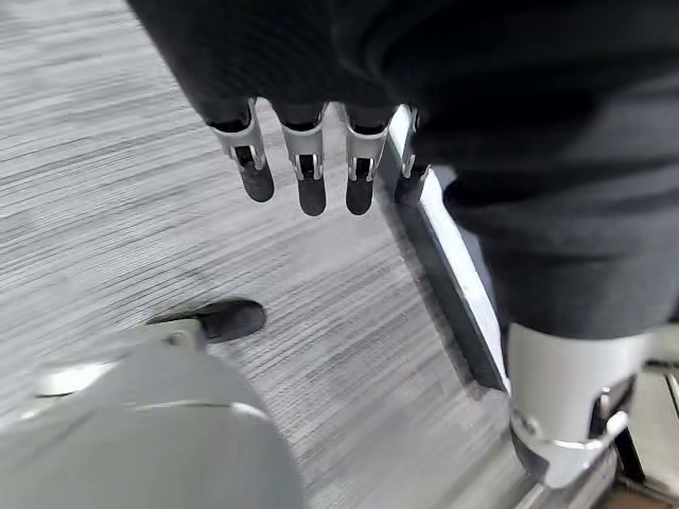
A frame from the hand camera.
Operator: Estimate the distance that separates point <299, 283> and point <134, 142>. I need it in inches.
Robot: The Euclidean distance from point <299, 283> to point <134, 142> measures 13.3 in.
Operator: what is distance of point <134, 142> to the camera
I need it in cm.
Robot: Point <134, 142> appears at a camera distance of 52.0 cm.
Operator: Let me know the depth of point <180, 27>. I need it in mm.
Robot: The depth of point <180, 27> is 61 mm.
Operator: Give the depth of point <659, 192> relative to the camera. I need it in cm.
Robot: In this image, the depth of point <659, 192> is roughly 5.0 cm.
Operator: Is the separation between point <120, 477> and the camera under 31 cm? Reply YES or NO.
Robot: YES
